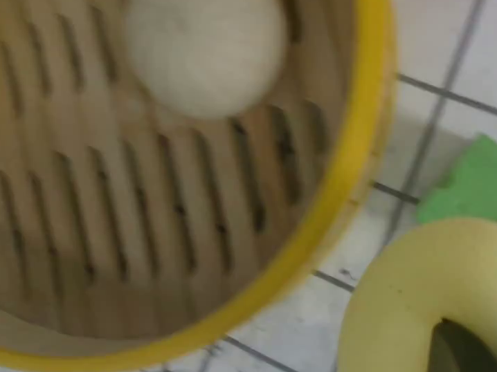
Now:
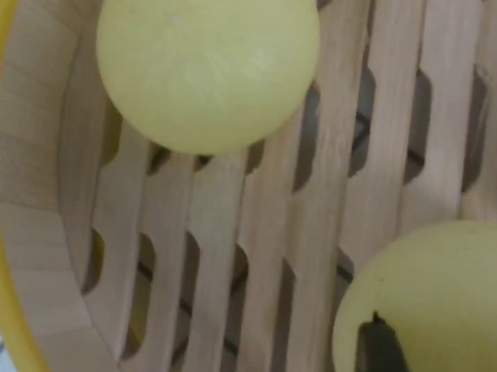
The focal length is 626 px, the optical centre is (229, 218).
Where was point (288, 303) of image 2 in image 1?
[37, 194]
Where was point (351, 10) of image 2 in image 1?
out of view
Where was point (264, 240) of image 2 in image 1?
[10, 158]
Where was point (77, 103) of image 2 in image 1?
out of view
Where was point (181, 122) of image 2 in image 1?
out of view
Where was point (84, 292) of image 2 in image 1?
out of view
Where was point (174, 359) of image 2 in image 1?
out of view
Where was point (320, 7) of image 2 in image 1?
out of view
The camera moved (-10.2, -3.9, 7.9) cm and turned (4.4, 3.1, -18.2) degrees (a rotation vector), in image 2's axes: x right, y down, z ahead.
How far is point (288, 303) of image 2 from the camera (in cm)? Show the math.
Match in image 1: (37, 194)
Lens distortion: small
Corrected for the turn = (37, 194) rotated by (-4.4, -3.1, 18.2) degrees = (10, 176)
Parallax in x = 10 − 288 = -278 px
Pixels from centre = 10 − 229 = -219 px
Depth = (focal length × move right − pixels from centre × move ahead) / parallax = (626 × (-10.2) − (-219) × 7.9) / (-278) = (-6385.2 − (-1730.1)) / (-278) = -4655.1 / (-278) = 16.7 cm
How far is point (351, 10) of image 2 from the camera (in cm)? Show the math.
Match in image 1: out of view, so can't triangulate
Estimated depth ≈ 17.1 cm
